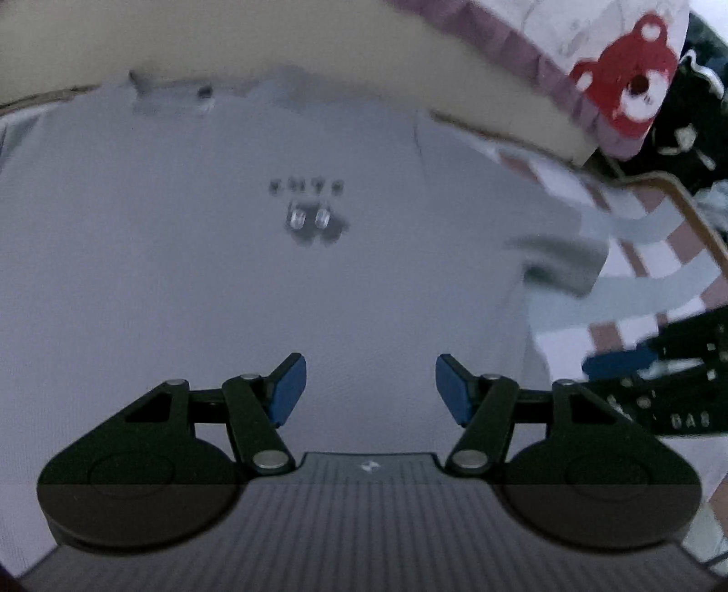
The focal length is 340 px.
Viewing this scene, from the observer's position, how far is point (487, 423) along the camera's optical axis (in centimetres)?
7.7

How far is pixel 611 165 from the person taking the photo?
20.22 inches

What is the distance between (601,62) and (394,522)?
519 millimetres

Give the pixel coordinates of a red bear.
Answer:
(628,91)

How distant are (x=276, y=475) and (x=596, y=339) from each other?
1.107ft

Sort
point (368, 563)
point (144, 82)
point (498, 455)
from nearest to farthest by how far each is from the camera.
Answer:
point (368, 563)
point (498, 455)
point (144, 82)

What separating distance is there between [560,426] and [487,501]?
3.3 centimetres

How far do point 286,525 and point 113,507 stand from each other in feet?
0.110

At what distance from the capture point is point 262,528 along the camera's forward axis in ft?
0.144

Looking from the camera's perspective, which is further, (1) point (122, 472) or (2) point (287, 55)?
(2) point (287, 55)

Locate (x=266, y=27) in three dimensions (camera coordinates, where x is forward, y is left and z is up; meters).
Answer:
(0.261, 0.109, 0.288)

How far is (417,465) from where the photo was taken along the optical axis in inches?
2.42

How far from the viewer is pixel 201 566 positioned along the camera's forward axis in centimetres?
3.4

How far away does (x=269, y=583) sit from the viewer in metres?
0.034

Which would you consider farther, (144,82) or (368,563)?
(144,82)

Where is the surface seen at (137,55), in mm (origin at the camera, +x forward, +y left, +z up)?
(220, 243, 256)

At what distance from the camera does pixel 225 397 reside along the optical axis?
9.1cm

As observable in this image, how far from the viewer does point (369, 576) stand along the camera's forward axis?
36mm
